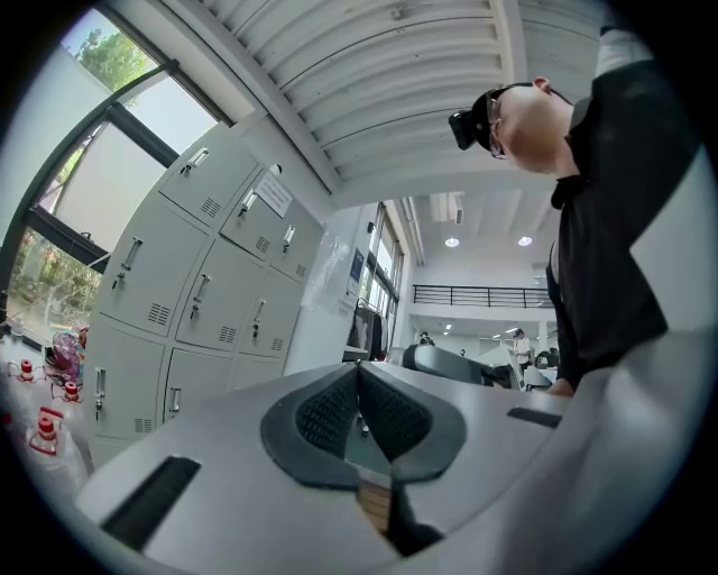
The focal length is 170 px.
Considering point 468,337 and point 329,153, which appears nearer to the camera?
point 329,153

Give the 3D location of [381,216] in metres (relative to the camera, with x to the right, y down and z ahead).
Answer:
(0.655, -1.890, 4.520)

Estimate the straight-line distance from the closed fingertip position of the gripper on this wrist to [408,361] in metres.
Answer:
0.05

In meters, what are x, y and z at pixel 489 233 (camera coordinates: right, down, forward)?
(4.559, -1.767, 4.907)

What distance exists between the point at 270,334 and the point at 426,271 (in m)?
7.00

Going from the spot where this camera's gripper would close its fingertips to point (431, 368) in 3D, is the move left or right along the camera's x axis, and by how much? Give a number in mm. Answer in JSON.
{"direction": "right", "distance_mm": 55}

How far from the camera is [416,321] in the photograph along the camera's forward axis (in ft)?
22.11

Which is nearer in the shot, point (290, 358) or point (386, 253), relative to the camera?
point (290, 358)

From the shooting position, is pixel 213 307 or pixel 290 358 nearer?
pixel 213 307

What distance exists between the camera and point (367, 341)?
2442 millimetres

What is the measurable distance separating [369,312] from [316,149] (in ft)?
7.50

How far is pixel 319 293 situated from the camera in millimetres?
1323

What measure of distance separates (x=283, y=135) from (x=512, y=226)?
6.99 m

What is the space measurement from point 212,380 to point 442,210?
6.00 m

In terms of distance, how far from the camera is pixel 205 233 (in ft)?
1.72

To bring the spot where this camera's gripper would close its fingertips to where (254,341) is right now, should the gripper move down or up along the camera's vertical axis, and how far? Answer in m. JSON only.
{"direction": "down", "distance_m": 0.232}

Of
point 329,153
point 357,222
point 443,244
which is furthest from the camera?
point 443,244

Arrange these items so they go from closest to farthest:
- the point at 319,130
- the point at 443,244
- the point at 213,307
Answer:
the point at 213,307, the point at 319,130, the point at 443,244

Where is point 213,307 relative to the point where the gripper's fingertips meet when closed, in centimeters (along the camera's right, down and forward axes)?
(-59.7, 4.2, 45.4)

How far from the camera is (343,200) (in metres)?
1.92

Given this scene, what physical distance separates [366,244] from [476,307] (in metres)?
5.60

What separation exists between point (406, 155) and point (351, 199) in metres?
0.78

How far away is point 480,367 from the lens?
0.14 meters

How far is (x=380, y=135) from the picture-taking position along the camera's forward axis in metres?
1.32

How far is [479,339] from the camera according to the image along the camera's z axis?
5930mm

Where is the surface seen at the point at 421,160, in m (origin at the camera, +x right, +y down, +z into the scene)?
(0.652, -1.288, 1.474)

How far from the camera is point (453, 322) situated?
635.0 centimetres
